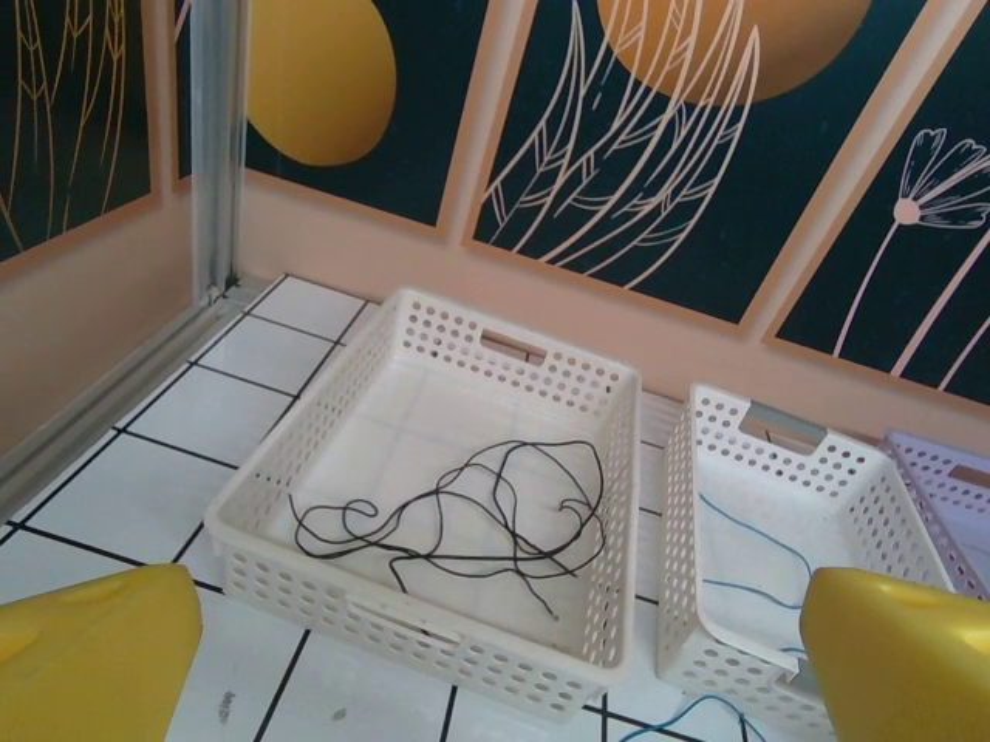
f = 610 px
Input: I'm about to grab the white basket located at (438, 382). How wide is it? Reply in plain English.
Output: The white basket located at (438, 382): about 0.253 m.
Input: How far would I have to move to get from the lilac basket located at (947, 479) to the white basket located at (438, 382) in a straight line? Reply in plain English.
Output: I'd say 0.557 m.
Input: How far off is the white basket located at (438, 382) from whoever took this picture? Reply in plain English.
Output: About 0.626 m from the camera.
